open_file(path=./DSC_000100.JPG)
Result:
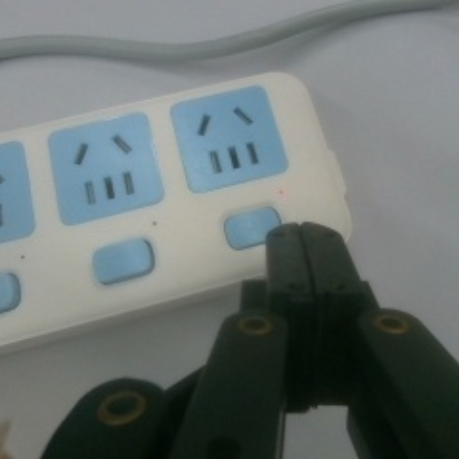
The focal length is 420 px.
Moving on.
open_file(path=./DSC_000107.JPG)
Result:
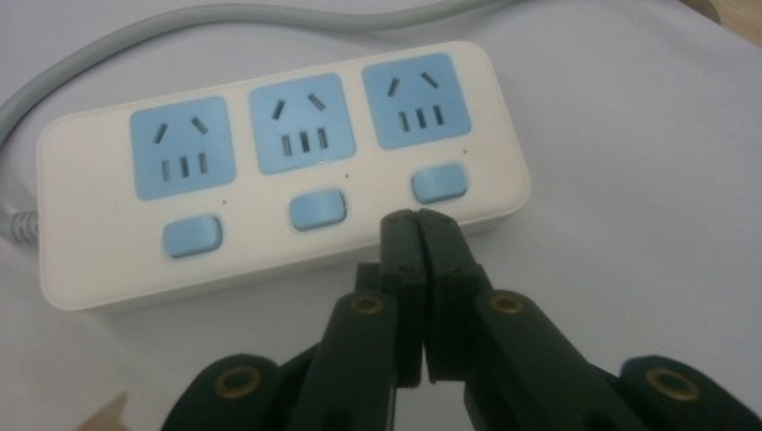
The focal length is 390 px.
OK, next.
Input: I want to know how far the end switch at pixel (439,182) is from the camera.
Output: 0.134m
